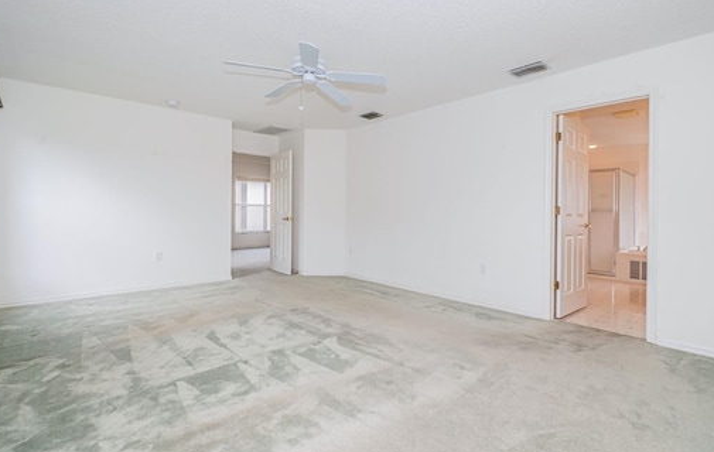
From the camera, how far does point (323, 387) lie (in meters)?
2.39

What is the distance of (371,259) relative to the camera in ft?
20.0

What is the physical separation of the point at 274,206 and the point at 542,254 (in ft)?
15.5

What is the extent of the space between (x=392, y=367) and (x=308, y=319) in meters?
1.43

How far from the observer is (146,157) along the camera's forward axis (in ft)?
17.9

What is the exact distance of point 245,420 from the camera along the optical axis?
6.73ft

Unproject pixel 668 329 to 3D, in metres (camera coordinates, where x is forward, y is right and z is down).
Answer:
(2.94, 2.55, 0.85)

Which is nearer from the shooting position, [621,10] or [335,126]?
[621,10]

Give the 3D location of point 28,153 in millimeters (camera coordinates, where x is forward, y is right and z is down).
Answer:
(4680, -3617, -798)

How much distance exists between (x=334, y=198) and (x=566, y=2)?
463cm

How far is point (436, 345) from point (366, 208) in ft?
11.0

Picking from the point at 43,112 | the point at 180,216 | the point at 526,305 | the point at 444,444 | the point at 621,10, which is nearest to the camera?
the point at 444,444

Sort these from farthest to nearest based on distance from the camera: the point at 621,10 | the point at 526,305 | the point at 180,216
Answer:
the point at 180,216 → the point at 526,305 → the point at 621,10

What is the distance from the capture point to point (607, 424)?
1866 mm

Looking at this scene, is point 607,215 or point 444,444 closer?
point 444,444

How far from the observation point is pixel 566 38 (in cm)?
296

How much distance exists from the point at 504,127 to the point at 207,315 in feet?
12.3

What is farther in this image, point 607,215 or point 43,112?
point 607,215

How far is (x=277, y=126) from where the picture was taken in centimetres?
646

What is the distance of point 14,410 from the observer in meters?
2.23

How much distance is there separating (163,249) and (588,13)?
549cm

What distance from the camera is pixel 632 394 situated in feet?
7.12

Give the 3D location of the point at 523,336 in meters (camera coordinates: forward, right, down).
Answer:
(3.28, 1.48, 0.98)
